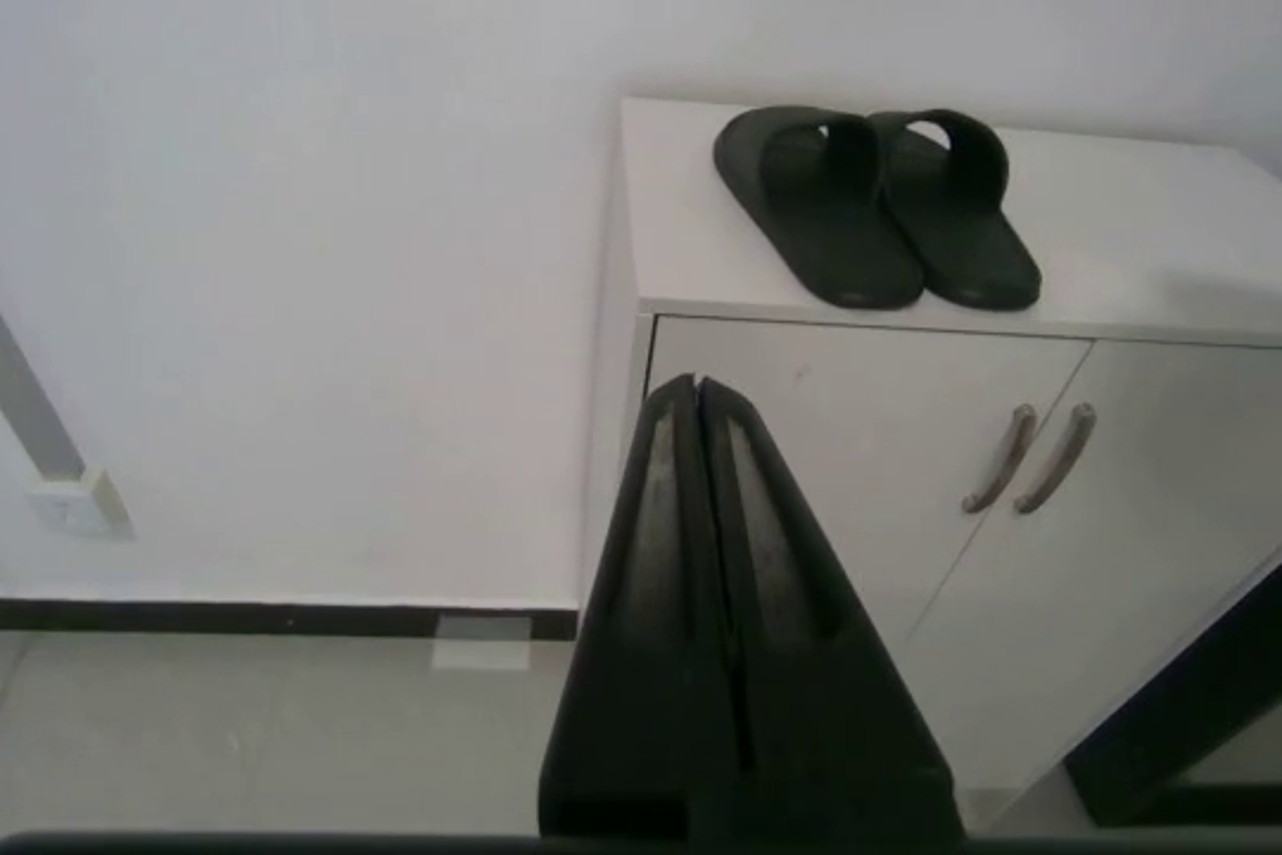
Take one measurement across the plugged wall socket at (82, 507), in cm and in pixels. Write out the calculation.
Actual size ≈ 8.7 cm
Opposite edges: (43, 520), (118, 497)
Size in the image = √((118 - 43)² + (520 - 497)²) = 78 px
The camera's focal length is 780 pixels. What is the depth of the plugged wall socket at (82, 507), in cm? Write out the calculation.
Depth = focal length × actual size / size in the image = 780 × 8.7 / 78 = 87.0 cm
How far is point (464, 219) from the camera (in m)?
0.719
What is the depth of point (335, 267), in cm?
74.0
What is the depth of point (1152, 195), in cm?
61.3
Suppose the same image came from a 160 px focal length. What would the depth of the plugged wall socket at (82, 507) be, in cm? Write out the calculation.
Depth = focal length × actual size / size in the image = 160 × 8.7 / 78 = 17.8 cm
